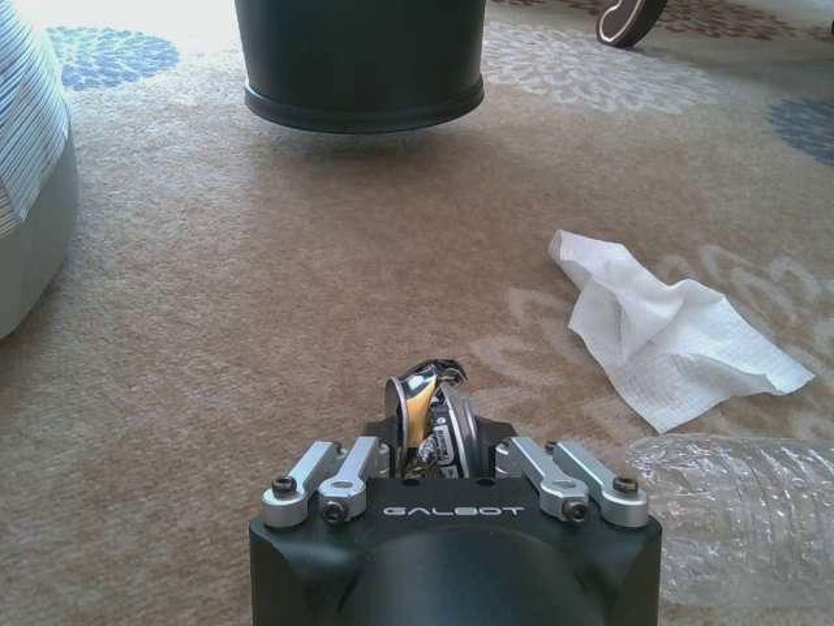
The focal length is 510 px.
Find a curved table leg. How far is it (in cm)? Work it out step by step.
Pixel: (627, 20)
Edges: (597, 24), (653, 24)
Apparent span = 653 - 597 = 56 px
Physical span ≈ 9.3 cm
Depth = focal length * physical span / apparent span = 510 * 9.3 / 56 = 84.7 cm
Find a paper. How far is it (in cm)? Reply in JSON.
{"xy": [675, 351], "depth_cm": 29.6}
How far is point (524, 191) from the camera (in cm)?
45.6
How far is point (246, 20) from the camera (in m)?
0.398
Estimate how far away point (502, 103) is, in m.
0.619
